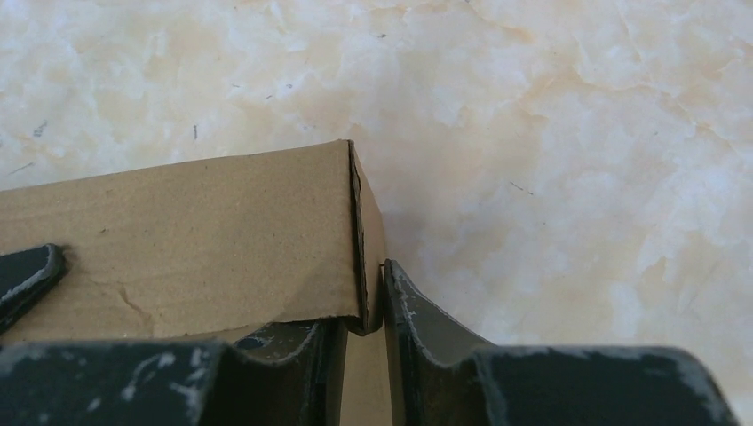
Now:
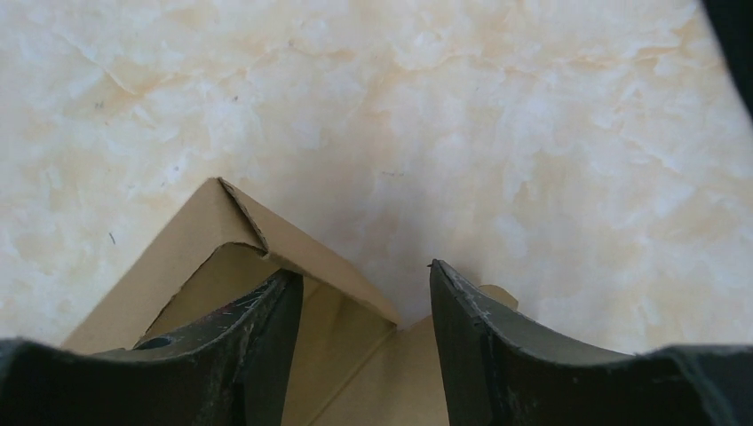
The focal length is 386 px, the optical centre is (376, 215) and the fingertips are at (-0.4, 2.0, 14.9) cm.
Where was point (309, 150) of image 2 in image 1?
[440, 124]
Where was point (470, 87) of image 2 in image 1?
[648, 128]
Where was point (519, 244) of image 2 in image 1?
[628, 323]
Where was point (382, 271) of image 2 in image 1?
[466, 287]
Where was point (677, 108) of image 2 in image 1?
out of view
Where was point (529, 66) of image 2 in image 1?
[728, 131]
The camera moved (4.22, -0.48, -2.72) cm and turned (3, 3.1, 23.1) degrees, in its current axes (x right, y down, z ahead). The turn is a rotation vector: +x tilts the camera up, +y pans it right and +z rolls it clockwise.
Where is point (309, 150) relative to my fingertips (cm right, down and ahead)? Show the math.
Same point in image 1: (440, 124)
Lens distortion: small
Corrected for the turn = (440, 124) rotated by (-3, -3.1, -23.1) degrees = (383, 132)
Shift in x = 383 - 309 = 74 px
Pixels from centre = 383 - 376 = 7 px
Depth = (focal length * move right - pixels from centre * move ahead) / shift = (386 * 4.22 - 7 * (-2.72)) / 74 = (1628.92 - (-19.04)) / 74 = 1647.96 / 74 = 22.3 cm
Right of the camera = (x - centre x) * depth / focal length = (309 - 376) * 22.3 / 386 = -3.9 cm
Down from the camera = (y - centre y) * depth / focal length = (150 - 215) * 22.3 / 386 = -3.8 cm
Offset = (right, down, depth) - fingertips = (-3.9, -3.8, 22.3) - (-0.4, 2.0, 14.9) = (-3.5, -5.8, 7.4) cm
Between the fingers? no
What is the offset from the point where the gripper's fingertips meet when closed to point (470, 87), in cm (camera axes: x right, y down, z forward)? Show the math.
Same point in image 1: (648, 128)
Lens distortion: small
Corrected for the turn = (648, 128) rotated by (-3, -3.1, -23.1) degrees = (566, 60)
Shift in x = 566 - 470 = 96 px
Pixels from centre = 566 - 376 = 190 px
Depth = (focal length * move right - pixels from centre * move ahead) / shift = (386 * 4.22 - 190 * (-2.72)) / 96 = (1628.92 - (-516.8)) / 96 = 2145.72 / 96 = 22.4 cm
Right of the camera = (x - centre x) * depth / focal length = (470 - 376) * 22.4 / 386 = 5.5 cm
Down from the camera = (y - centre y) * depth / focal length = (87 - 215) * 22.4 / 386 = -7.4 cm
Offset = (right, down, depth) - fingertips = (5.5, -7.4, 22.4) - (-0.4, 2.0, 14.9) = (5.9, -9.4, 7.5) cm
Between the fingers? no
